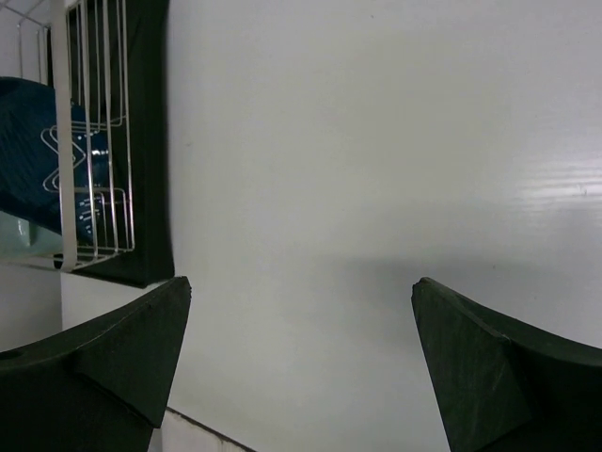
Operator: How far off is the surface at 417,194 from the surface at 529,415? Measure in centimeters.
Robot: Approximately 25.0 cm.
Operator: How far off is the surface at 223,135 from the surface at 433,374? Measure in centimeters.
Robot: Approximately 38.5 cm.
Operator: How far off is the surface at 72,197 from the surface at 359,283? Measure in centimeters.
Robot: Approximately 31.9 cm.
